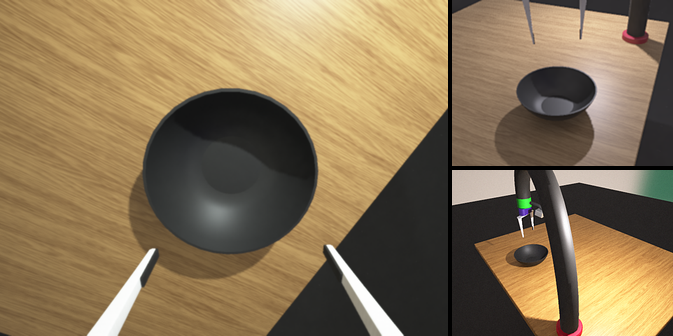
The bowl at pixel column 230, row 171 has a depth from the camera of 28 cm.
Pixel column 352, row 104 has a depth from the camera of 25 cm.
Pixel column 50, row 96 has a depth from the camera of 26 cm.
Pixel column 421, row 32 has a depth from the camera of 23 cm.
Pixel column 397, row 196 has a depth from the camera of 109 cm.
Pixel column 91, row 193 has a depth from the camera of 30 cm.
The nearer to the camera, of pixel column 203, row 99 and pixel column 61, row 78, is pixel column 203, row 99.
